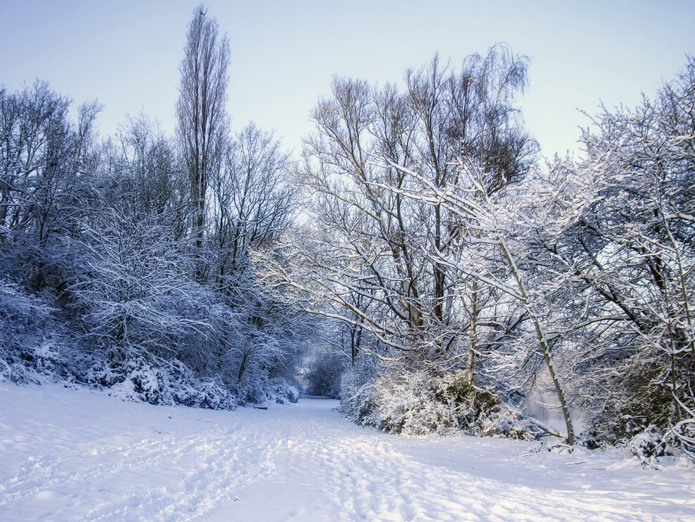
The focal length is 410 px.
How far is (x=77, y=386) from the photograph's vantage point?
10.6m

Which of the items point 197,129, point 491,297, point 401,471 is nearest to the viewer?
point 401,471

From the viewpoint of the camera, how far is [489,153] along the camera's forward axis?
11.0 m

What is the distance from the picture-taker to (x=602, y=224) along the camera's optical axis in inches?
238

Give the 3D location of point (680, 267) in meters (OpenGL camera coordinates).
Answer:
(3.78, -0.07, -4.70)

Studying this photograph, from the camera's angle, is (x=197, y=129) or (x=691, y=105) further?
(x=197, y=129)

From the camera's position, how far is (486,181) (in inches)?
354

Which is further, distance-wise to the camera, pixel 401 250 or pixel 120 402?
pixel 401 250

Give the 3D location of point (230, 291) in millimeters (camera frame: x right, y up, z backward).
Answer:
(-5303, -1367, -18225)

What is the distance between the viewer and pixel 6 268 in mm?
11746

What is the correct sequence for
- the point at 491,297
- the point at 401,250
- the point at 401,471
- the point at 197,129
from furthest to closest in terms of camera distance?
the point at 197,129, the point at 401,250, the point at 491,297, the point at 401,471

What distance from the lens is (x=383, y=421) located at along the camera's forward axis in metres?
11.4

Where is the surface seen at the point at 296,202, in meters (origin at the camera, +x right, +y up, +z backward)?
(-2.51, 2.84, -19.65)

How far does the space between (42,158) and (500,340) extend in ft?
50.0

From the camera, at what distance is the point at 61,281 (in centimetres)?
1331

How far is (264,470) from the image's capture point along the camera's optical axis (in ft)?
17.0

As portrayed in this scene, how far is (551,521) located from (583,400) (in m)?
4.45

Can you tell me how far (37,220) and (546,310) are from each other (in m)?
15.3

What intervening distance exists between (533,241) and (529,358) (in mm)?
2121

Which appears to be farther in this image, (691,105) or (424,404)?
(424,404)

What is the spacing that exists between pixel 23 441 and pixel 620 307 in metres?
8.61

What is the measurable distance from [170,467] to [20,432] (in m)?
2.32

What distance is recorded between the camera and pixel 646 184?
19.0ft
